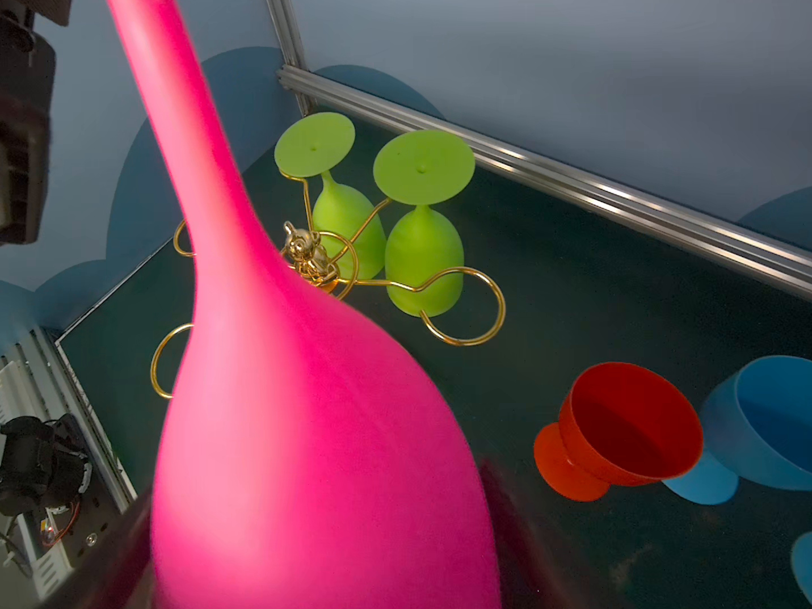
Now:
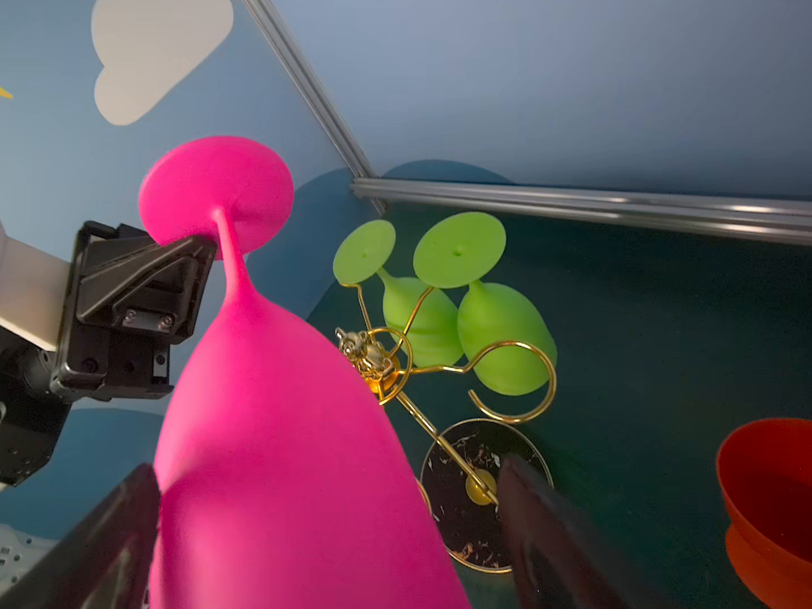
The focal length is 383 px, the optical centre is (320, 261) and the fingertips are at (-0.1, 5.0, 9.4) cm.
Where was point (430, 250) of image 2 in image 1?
[392, 160]
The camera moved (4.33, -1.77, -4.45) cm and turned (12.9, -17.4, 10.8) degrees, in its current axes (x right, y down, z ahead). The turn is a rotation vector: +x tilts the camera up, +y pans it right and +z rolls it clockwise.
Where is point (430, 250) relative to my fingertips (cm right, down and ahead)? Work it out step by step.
Match in image 1: (392, 160)
Lens distortion: small
Corrected for the turn = (392, 160) rotated by (-12.9, 17.4, -10.8) degrees = (504, 219)
Disparity in x = 504 − 430 = 74 px
Pixels from centre = 504 − 320 = 184 px
Depth = (focal length × move right − pixels from centre × move ahead) ÷ disparity = (383 × 4.33 − 184 × (-4.45)) ÷ 74 = (1658.39 − (-818.8)) ÷ 74 = 2477.19 ÷ 74 = 33.5 cm
Right of the camera = (x − centre x) × depth ÷ focal length = (430 − 320) × 33.5 ÷ 383 = 9.6 cm
Down from the camera = (y − centre y) × depth ÷ focal length = (250 − 261) × 33.5 ÷ 383 = -1.0 cm
From the fingertips = (right, down, depth) − fingertips = (9.6, -1.0, 33.5) − (-0.1, 5.0, 9.4) = (9.7, -6.0, 24.1) cm
Would closing now pinch that exact spot? no
